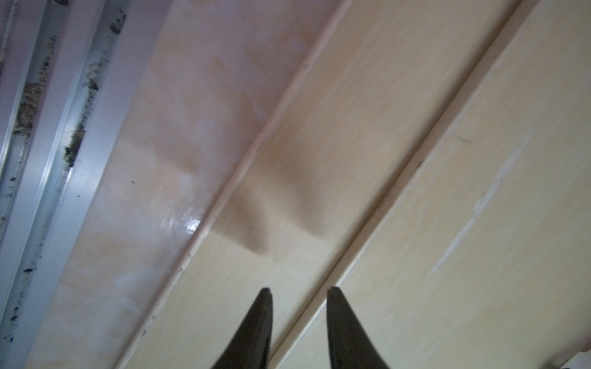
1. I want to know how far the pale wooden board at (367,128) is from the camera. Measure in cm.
Roughly 10.5 centimetres
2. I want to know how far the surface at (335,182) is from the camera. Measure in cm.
Roughly 11.1 centimetres
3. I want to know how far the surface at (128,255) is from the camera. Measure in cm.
Roughly 11.2 centimetres
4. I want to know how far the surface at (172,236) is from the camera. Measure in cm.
Roughly 11.3 centimetres
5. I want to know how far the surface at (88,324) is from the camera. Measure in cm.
Roughly 12.2 centimetres
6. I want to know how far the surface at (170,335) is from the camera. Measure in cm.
Roughly 12.0 centimetres
